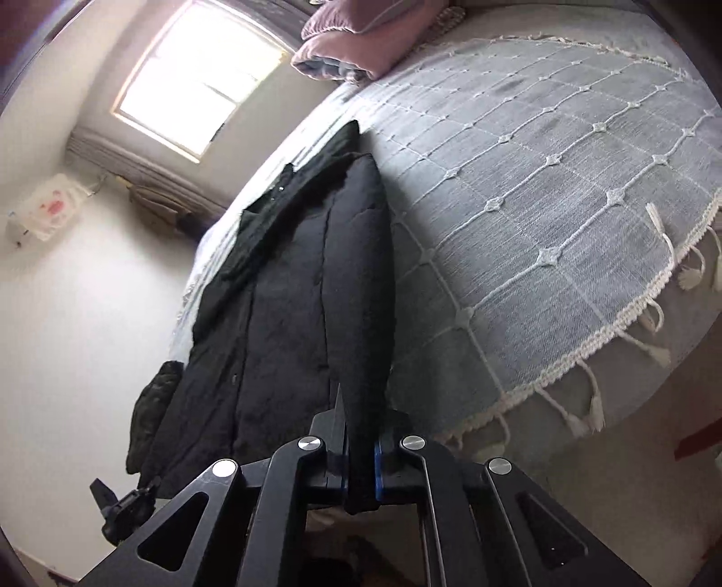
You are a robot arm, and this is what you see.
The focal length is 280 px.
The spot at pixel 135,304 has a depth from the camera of 153.5 centimetres.
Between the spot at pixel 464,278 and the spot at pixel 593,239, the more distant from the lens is the spot at pixel 464,278.
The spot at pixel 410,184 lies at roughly 28.0 centimetres from the camera.
